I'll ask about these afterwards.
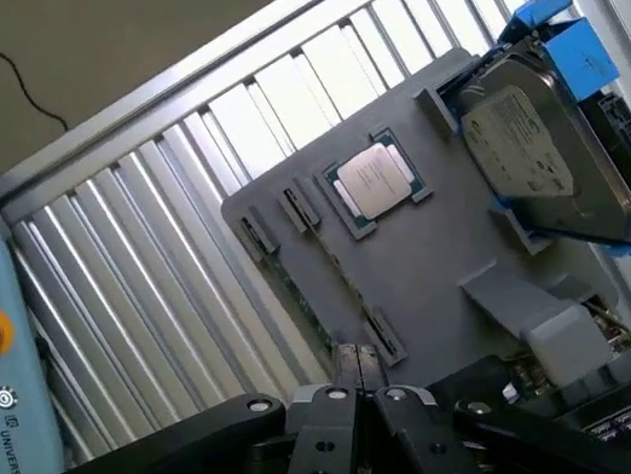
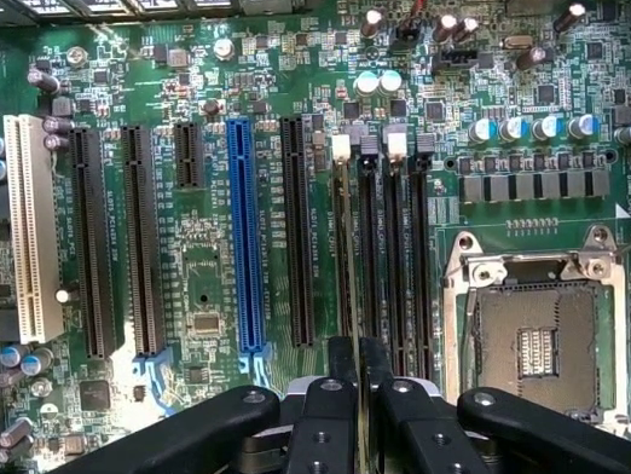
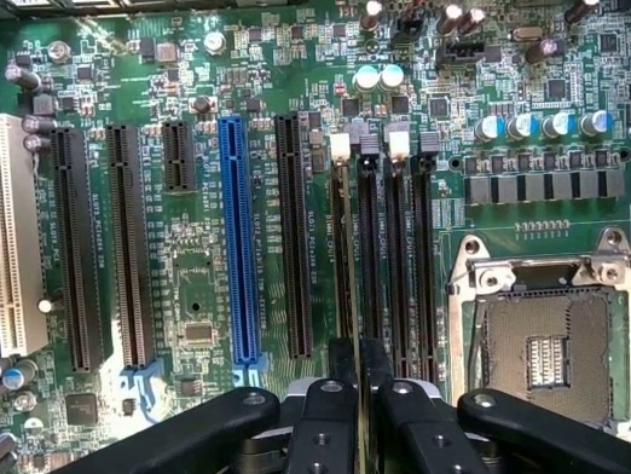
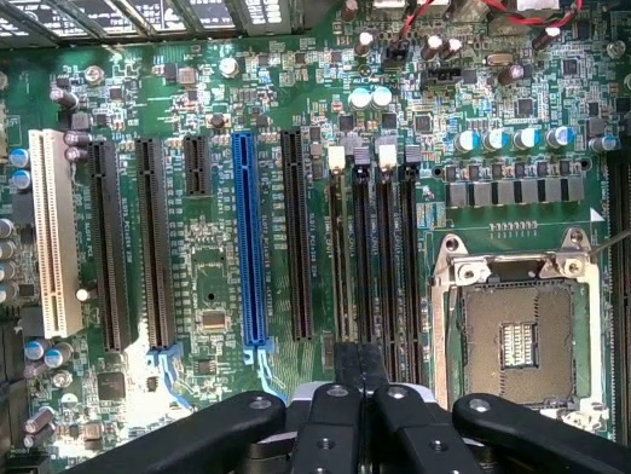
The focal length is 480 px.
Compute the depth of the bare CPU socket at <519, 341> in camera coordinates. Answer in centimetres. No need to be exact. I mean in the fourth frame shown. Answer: Roughly 21 cm from the viewpoint.
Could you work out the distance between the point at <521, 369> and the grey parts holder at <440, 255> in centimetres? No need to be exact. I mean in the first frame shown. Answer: My estimate is 9 cm.
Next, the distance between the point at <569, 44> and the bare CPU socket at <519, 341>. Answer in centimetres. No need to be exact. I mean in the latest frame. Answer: Straight line: 13 cm.
